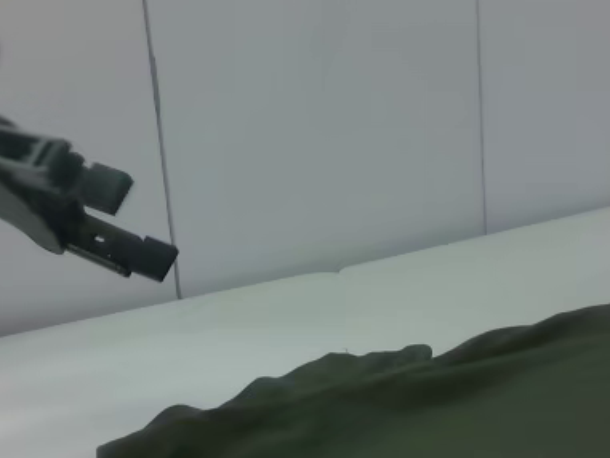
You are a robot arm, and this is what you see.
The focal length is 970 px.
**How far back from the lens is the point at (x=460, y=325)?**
74.1 centimetres.

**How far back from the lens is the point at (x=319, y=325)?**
77.7 centimetres.

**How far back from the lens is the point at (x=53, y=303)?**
87.6 centimetres.

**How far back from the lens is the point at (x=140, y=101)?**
89.7 centimetres.

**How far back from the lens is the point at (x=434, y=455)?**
49.4 centimetres.

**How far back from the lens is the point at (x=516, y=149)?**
112.1 centimetres.

